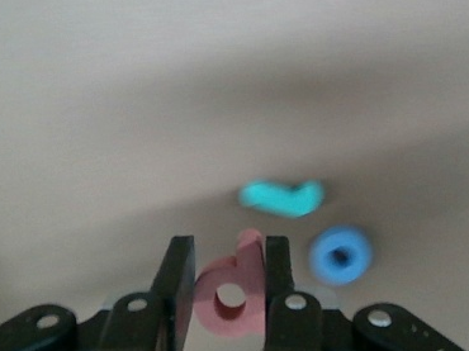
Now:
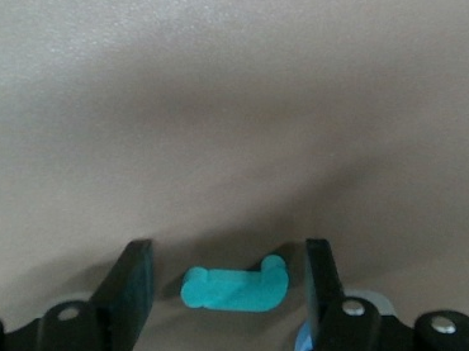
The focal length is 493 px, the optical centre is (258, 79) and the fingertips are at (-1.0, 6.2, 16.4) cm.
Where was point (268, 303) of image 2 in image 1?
[303, 211]
